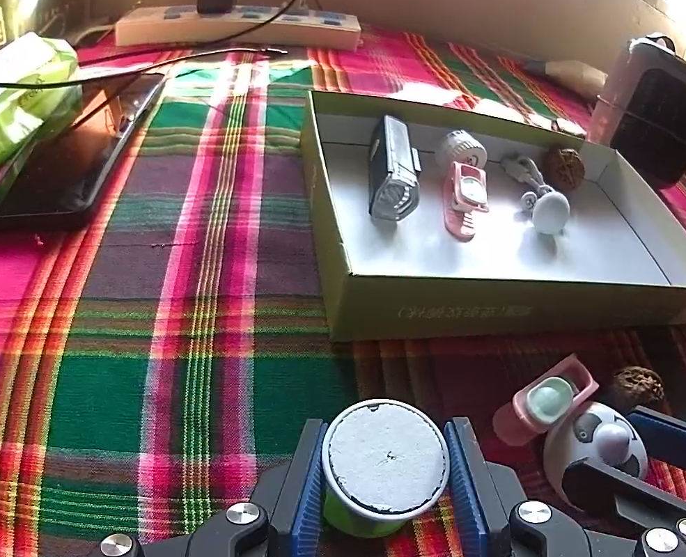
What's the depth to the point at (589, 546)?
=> Approximately 5.7 cm.
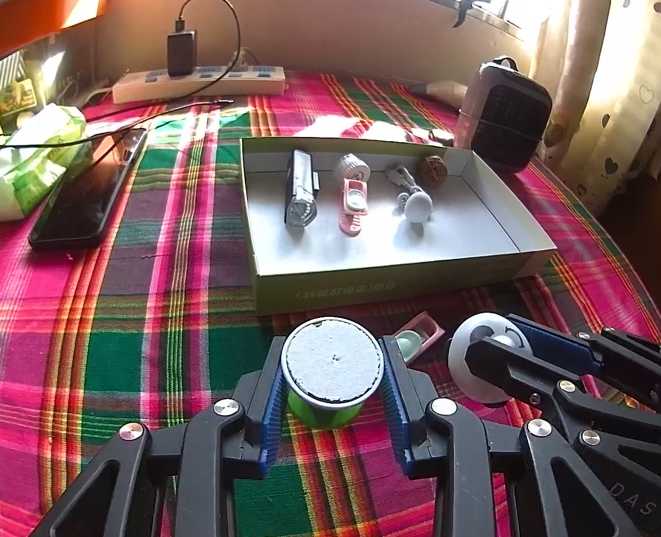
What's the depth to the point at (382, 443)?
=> Approximately 14.4 cm.
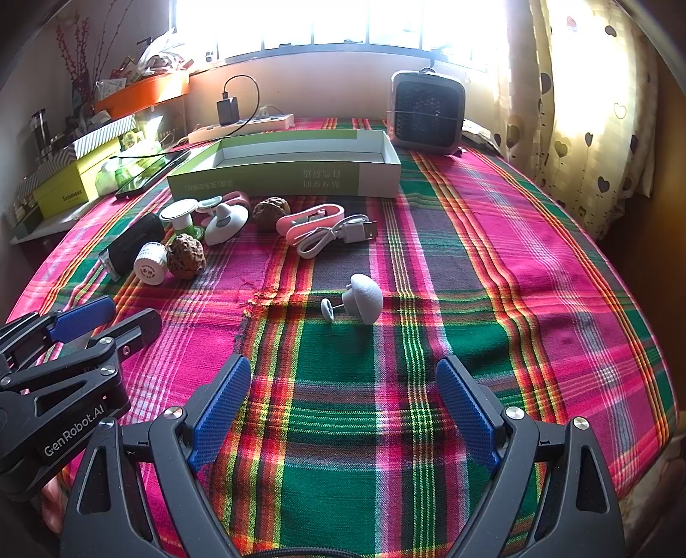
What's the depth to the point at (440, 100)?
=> Approximately 28.9 cm.
